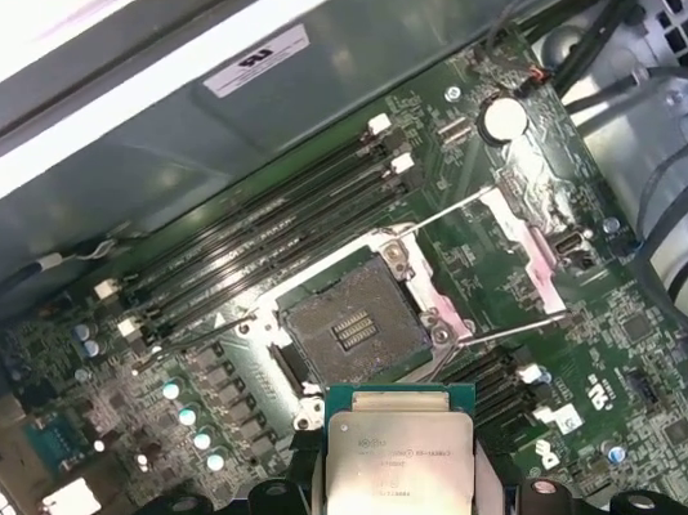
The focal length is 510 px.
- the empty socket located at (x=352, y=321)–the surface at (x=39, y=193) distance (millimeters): 147
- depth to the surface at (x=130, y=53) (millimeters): 103
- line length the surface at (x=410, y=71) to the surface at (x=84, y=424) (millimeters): 241
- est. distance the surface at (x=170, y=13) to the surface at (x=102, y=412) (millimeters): 226
